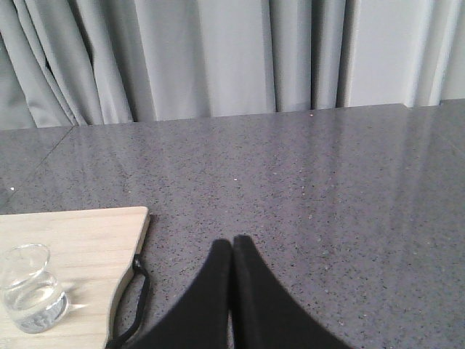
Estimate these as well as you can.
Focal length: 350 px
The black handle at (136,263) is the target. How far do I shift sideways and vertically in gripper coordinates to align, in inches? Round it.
left 4, then down 6
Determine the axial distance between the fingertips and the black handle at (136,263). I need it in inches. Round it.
9
